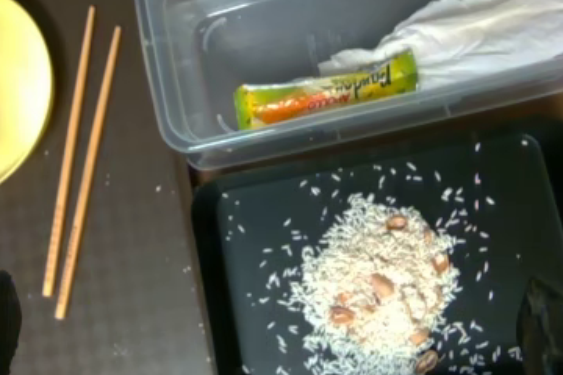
| wrist frame vert delta from the gripper axis to the brown tray at (114,361) | down 25.0 cm |
| required lateral move for the white napkin at (476,35) | right |
| claw tip to the green-and-orange wrapper at (268,103) distance | 28.2 cm |
| depth to the white napkin at (476,35) | 36.3 cm |
| TCP to the brown tray at (114,361) along tool axis | 20.8 cm |
| measured fingertip distance to the black tray at (541,222) | 33.5 cm |
| lateral move to align with the brown tray at (114,361) | left 11.4 cm |
